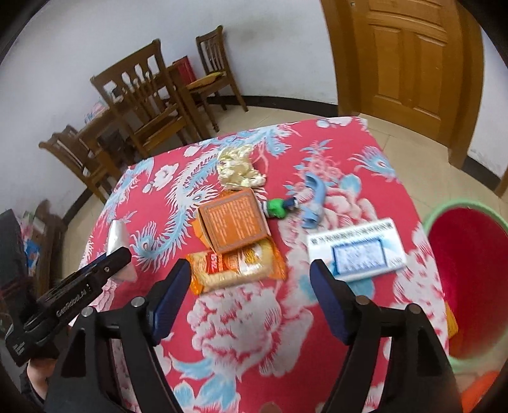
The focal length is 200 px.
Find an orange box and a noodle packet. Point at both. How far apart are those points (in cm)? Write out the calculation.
Orange box: at (233, 222), depth ≈ 16.1 cm
Noodle packet: at (256, 261), depth ≈ 17.0 cm
Offset across the image ≈ 4.0 cm
Depth offset = 17.0 - 16.1 = 0.9 cm
Distance = √(offset across the image² + depth offset²) = √(4.0² + 0.9²) = 4.1 cm
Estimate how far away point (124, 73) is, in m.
0.645
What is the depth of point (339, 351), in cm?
11.8
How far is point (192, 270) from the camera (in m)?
0.194
